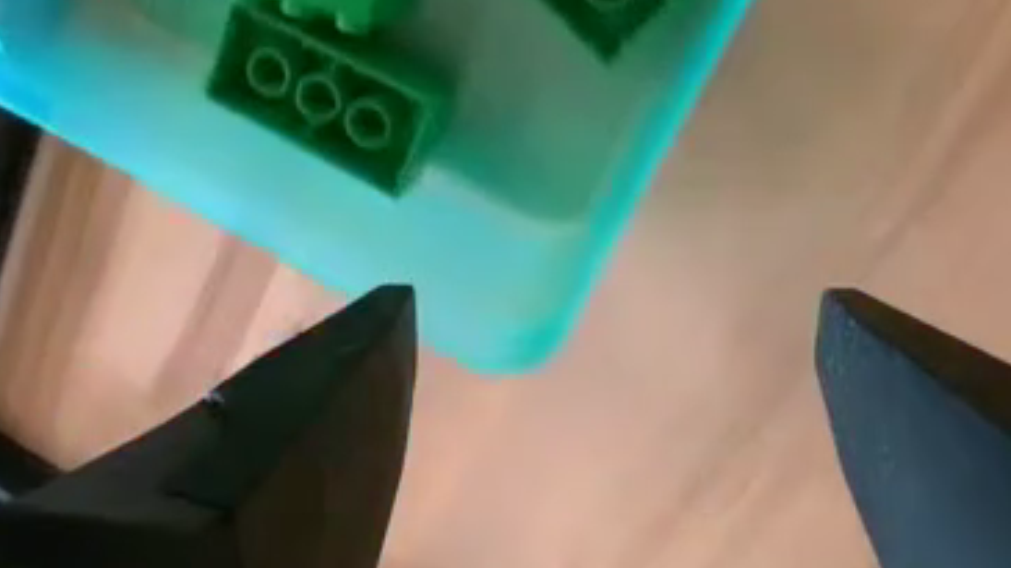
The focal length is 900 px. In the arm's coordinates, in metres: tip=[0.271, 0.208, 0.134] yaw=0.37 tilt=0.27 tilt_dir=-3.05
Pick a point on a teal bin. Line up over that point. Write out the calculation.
Teal bin: pixel (23, 1)
Where the gripper would land: (730, 106)
Error right in the image ~ -0.197 m
Error up in the image ~ 0.029 m
Image right, in the arm's axes = (cos(yaw), sin(yaw)) = (cos(0.37), sin(0.37)) = (0.932, 0.362)
Image up, in the arm's axes = (-sin(yaw), cos(yaw)) = (-0.362, 0.932)
Move = error right * image right + error up * image up = -0.197 * (0.932, 0.362) + 0.029 * (-0.362, 0.932) = (-0.194, -0.044) m
Target = tip + move = (0.271, 0.208) + (-0.194, -0.044) = (0.077, 0.164) m
Length of the move = sqrt((-0.194)**2 + (-0.044)**2) = 0.199 m
Lined up already (within 0.02 m)? 0.199 >= 0.02, so no
